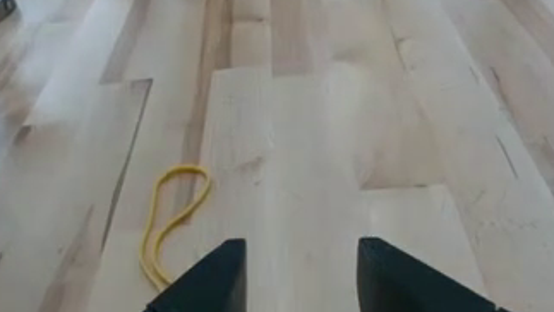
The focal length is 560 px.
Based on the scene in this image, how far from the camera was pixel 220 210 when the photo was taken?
28.8 cm

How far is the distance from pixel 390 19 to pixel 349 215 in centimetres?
21.3

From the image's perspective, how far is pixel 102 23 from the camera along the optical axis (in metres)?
0.50

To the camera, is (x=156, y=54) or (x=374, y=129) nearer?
(x=374, y=129)

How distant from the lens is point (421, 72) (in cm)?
36.7

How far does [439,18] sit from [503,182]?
0.19 m

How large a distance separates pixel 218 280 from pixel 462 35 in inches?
14.17

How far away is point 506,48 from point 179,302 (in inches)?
14.01

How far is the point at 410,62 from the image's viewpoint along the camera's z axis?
14.88 inches

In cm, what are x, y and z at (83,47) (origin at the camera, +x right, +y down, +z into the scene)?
(-16.5, -9.2, 46.5)

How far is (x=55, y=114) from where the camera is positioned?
386 millimetres

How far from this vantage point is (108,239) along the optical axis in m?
0.28

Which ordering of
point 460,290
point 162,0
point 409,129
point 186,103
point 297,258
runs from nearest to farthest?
point 460,290 < point 297,258 < point 409,129 < point 186,103 < point 162,0

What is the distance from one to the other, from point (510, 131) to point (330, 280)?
0.14 meters

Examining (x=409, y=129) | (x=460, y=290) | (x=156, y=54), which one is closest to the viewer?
(x=460, y=290)

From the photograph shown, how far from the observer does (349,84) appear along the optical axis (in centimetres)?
36.6

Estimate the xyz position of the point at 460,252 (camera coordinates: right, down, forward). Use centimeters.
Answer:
(8.1, 4.3, 24.9)

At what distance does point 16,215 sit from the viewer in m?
0.30

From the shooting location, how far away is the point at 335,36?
16.56 inches

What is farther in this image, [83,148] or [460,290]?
[83,148]

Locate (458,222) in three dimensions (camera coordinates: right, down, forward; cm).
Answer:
(8.4, 3.1, 26.2)

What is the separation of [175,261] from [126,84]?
7.27 inches

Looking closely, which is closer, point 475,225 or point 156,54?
point 475,225
